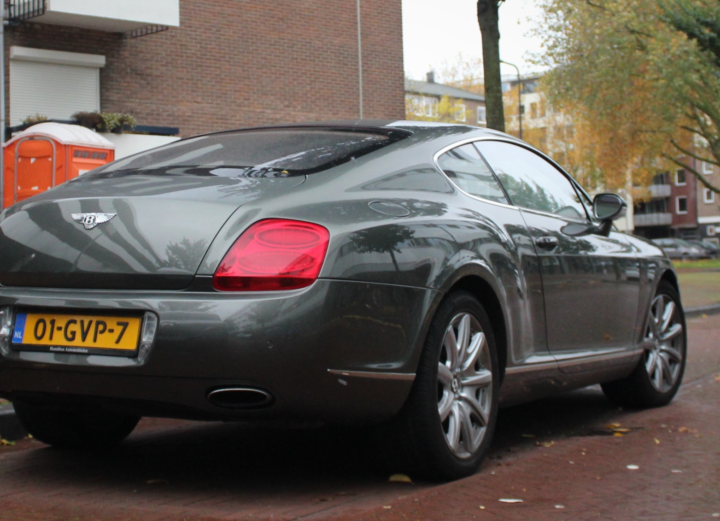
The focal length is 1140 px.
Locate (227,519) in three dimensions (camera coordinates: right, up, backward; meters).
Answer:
(-0.46, -0.89, -3.94)

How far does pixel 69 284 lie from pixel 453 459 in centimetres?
162

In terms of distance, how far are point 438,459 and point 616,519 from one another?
72 centimetres

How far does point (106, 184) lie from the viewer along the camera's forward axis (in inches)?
172

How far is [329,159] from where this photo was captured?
175 inches

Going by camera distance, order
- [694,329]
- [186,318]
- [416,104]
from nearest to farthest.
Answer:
[186,318], [694,329], [416,104]

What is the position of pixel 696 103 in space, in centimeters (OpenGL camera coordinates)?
(1073, 503, -3672)

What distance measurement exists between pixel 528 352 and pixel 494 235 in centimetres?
61

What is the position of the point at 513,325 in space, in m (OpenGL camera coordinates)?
(0.66, -0.28, -4.99)

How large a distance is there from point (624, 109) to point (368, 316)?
3364 centimetres

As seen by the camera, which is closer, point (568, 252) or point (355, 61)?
point (568, 252)

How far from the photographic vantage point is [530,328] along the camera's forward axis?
204 inches

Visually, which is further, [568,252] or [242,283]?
[568,252]

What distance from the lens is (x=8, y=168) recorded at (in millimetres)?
18093

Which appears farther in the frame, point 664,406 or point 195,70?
point 195,70

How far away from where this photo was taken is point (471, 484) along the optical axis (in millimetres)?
4544

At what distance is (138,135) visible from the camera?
19.4 meters

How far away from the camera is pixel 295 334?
12.6 ft

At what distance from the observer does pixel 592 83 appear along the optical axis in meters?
36.1

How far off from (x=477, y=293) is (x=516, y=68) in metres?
57.3

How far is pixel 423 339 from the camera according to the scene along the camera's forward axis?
430cm

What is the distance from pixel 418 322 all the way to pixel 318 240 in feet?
1.79

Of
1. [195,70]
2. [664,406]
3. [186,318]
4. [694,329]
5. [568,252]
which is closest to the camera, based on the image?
[186,318]
